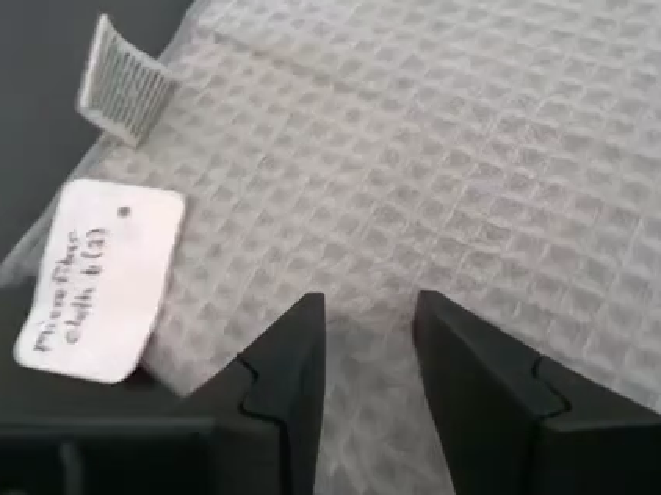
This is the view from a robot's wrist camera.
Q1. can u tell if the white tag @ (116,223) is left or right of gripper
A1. left

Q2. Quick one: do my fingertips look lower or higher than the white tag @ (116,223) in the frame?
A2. Lower

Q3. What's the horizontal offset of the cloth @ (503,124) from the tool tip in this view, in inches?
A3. right 1.2

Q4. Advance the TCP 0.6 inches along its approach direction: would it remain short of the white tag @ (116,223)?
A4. Yes

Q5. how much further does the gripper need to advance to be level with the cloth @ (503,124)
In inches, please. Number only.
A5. 0.8

